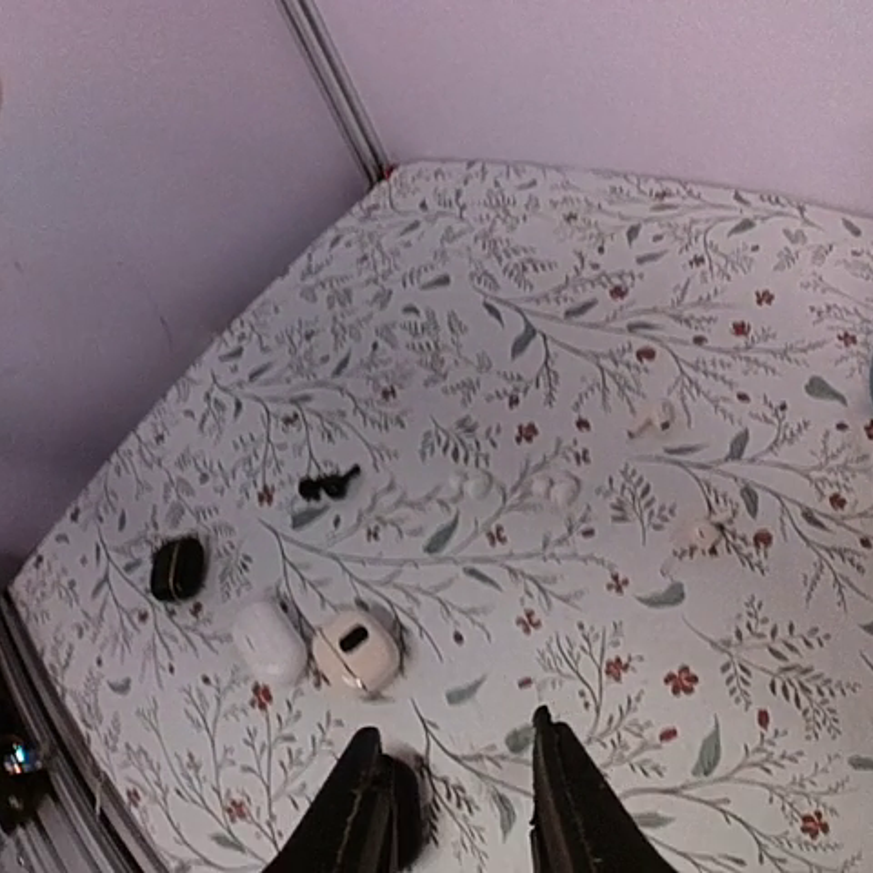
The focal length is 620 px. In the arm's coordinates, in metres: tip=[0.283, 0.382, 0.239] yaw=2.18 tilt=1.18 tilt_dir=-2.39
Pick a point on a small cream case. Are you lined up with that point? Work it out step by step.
Small cream case: at (355, 650)
Spot straight below the gripper: (616, 827)
Error right in the picture ≈ -0.131 m
Error up in the picture ≈ 0.108 m
Picture right, in the arm's axes = (cos(yaw), sin(yaw)) = (cos(2.18), sin(2.18)) = (-0.572, 0.820)
Picture up, in the arm's axes = (-sin(yaw), cos(yaw)) = (-0.820, -0.572)
Move = error right × picture right + error up × picture up = -0.131 × (-0.572, 0.820) + 0.108 × (-0.820, -0.572) = (-0.014, -0.169) m
Target = tip + move = (0.283, 0.382) + (-0.014, -0.169) = (0.269, 0.213) m
Length of the move = √((-0.014)² + (-0.169)²) = 0.170 m
Lined up (within 0.02 m)? 0.170 ≥ 0.02, so no
